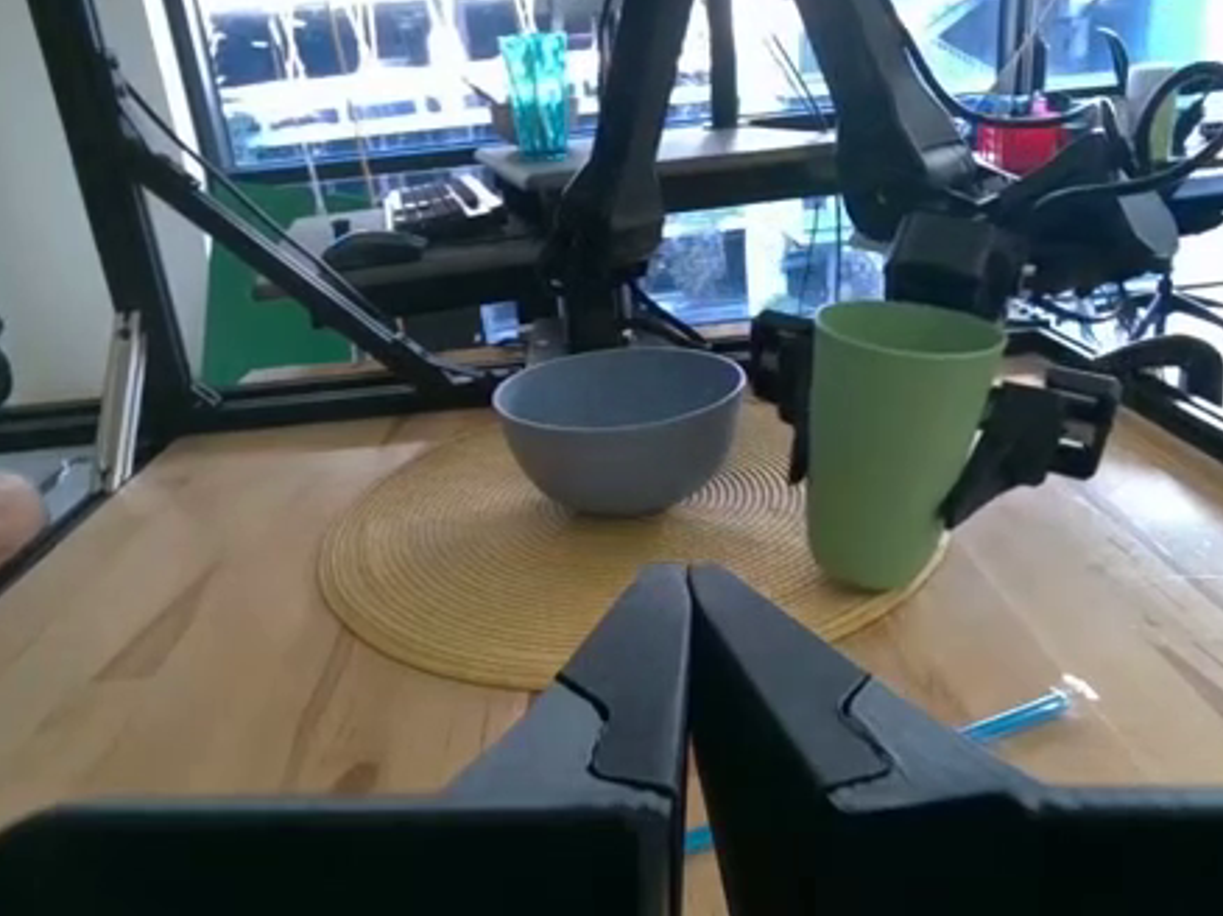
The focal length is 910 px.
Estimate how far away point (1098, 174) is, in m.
0.44
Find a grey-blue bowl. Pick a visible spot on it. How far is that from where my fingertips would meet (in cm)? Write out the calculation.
Where the fingertips would meet: at (696, 599), depth ~ 10.9 cm
Grey-blue bowl: at (607, 453), depth ~ 46.7 cm
Ahead = object depth - fingertip depth = 46.7 - 10.9 = 35.8 cm
Right of the fingertips ~ -1.1 cm
Down from the fingertips ~ -1.4 cm
Straight-line distance = sqrt(ahead**2 + right**2 + down**2) = sqrt(35.8**2 + (-1.1)**2 + (-1.4)**2) = 35.8 cm
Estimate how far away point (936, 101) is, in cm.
50.8
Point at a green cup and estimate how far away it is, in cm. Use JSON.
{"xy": [922, 437], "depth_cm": 39.4}
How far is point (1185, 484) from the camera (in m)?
0.52
